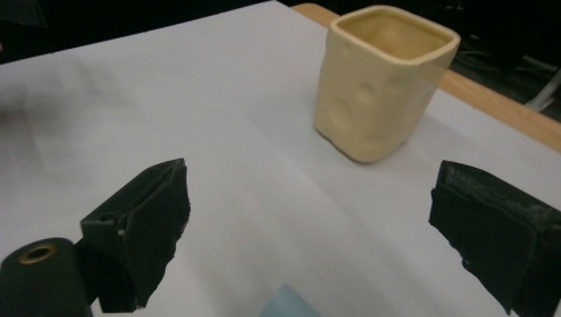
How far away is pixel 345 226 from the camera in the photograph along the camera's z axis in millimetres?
231

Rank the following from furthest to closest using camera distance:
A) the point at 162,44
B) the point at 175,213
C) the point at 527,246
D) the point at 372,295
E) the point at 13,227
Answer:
1. the point at 162,44
2. the point at 13,227
3. the point at 372,295
4. the point at 175,213
5. the point at 527,246

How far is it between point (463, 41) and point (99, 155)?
216.1cm

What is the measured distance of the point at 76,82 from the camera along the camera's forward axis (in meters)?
0.342

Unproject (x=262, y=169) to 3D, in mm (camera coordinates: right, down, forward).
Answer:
(-15, 10, 266)

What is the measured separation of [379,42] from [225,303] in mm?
254

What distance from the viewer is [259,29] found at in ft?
1.492

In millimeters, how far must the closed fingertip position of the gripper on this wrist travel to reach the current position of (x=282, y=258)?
118

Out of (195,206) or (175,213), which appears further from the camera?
(195,206)

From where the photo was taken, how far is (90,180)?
249 mm

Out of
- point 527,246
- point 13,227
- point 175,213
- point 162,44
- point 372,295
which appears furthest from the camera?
point 162,44

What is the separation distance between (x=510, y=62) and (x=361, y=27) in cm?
155.0

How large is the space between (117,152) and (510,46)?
1757mm

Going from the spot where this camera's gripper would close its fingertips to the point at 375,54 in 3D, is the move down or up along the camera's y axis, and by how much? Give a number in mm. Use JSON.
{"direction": "up", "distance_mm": 81}

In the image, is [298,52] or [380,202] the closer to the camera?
[380,202]

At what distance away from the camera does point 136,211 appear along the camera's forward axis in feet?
0.211

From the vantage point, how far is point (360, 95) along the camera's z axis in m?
0.225

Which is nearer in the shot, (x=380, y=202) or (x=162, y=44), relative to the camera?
(x=380, y=202)

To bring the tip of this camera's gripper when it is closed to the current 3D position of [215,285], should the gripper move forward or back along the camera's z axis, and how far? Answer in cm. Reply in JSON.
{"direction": "forward", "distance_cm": 8.4}

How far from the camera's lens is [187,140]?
11.27 inches

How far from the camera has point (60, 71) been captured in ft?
1.164

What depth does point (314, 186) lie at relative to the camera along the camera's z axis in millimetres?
255

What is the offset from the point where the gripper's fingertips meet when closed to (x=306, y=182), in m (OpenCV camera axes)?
(0.015, 0.013, 0.146)

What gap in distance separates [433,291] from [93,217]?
218 mm

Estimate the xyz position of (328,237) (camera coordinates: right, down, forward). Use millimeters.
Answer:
(39, 61, 224)

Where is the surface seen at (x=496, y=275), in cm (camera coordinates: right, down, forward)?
(5.2, 2.8, 6.8)

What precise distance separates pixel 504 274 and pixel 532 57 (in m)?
1.997
